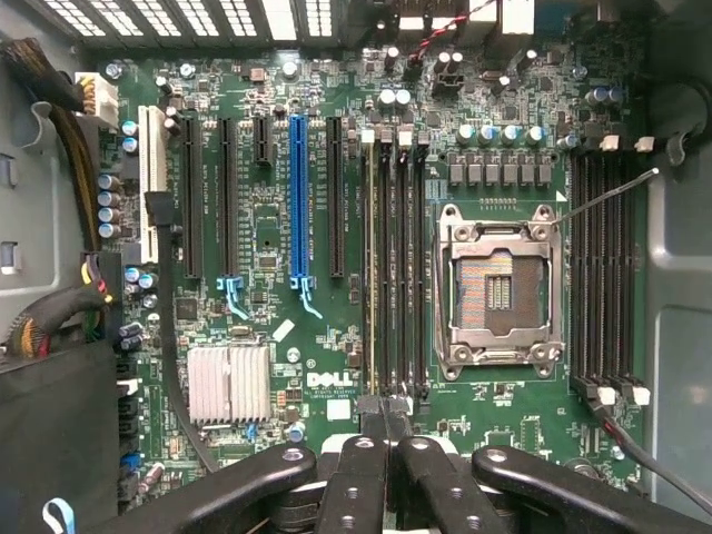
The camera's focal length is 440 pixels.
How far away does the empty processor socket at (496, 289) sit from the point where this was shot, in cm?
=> 25.7
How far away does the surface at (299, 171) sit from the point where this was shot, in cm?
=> 24.9
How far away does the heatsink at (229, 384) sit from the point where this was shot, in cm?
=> 24.8
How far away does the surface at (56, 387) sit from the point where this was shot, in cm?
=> 18.2
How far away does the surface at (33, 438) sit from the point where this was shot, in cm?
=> 16.8
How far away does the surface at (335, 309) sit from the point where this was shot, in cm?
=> 25.7
